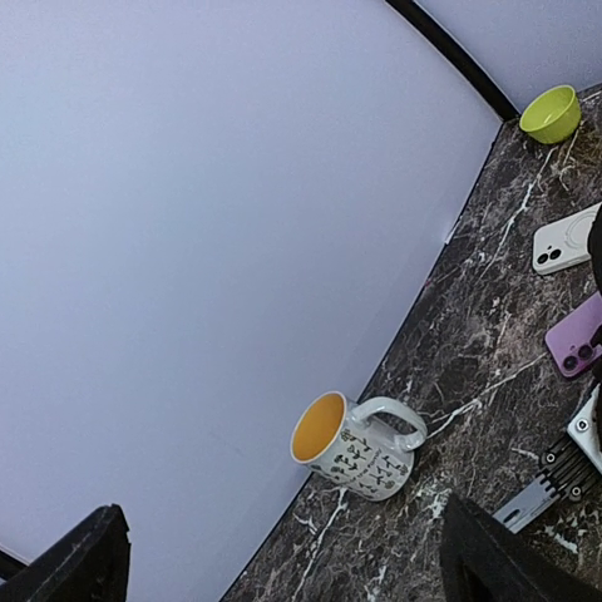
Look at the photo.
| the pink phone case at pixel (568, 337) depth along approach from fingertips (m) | 0.250 |
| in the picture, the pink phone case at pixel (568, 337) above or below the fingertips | above |
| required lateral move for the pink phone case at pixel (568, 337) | right |
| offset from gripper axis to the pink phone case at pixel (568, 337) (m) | 0.285 right, then 0.090 down |
